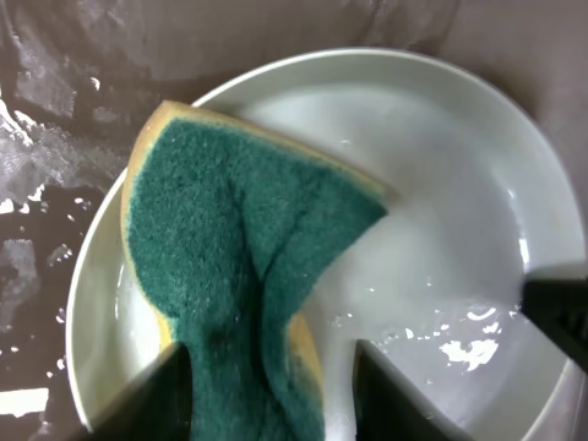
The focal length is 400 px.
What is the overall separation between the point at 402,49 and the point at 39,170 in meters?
0.130

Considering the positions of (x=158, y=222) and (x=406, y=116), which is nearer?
(x=158, y=222)

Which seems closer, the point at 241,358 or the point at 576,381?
the point at 241,358

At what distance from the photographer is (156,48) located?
0.124 metres

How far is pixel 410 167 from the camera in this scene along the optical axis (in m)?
0.154

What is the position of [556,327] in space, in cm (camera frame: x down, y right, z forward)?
(4.2, 10.2, 15.9)

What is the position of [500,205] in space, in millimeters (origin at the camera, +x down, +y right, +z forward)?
(-6, 84, 167)

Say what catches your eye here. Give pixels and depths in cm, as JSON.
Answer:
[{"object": "wet plate", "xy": [468, 208], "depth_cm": 16.3}, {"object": "green-yellow sponge", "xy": [249, 262], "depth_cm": 11.9}]

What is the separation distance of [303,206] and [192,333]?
49mm

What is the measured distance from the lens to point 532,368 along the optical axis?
17.4 centimetres

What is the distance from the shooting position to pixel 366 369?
79mm

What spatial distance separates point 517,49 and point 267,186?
0.114m

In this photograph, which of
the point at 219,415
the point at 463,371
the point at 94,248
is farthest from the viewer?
the point at 463,371

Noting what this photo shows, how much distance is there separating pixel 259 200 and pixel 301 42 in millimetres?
58

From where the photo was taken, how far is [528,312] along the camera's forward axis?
0.172 meters

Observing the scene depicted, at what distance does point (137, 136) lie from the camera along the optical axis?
12.8cm

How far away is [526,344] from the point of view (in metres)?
0.177

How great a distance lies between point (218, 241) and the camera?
0.113 meters
